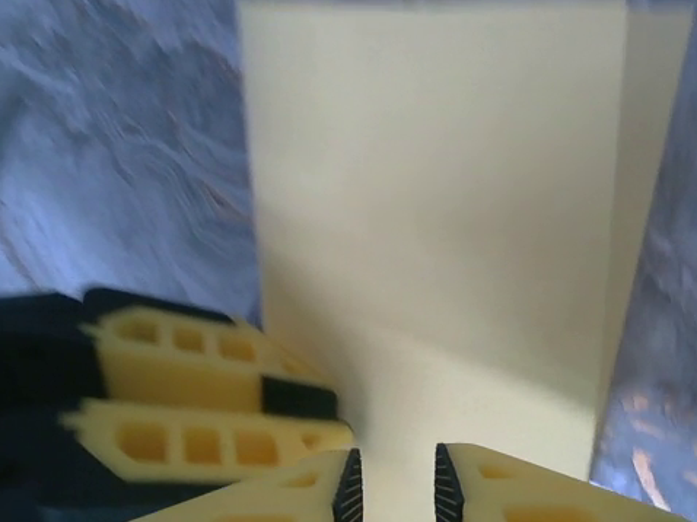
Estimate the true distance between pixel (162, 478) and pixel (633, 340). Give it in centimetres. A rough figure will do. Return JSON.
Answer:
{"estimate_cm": 9}
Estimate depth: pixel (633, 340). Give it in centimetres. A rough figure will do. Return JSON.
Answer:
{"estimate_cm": 11}
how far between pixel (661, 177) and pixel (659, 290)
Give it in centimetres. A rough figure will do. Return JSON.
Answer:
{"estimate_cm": 2}
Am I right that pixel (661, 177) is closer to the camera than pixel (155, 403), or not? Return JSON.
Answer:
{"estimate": true}
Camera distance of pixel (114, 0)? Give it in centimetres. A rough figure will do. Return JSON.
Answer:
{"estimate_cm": 21}
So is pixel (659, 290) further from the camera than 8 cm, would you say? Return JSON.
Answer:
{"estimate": true}
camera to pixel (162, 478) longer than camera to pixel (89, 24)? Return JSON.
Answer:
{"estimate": false}
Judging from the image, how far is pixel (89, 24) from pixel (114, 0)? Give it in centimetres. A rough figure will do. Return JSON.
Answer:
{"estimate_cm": 2}
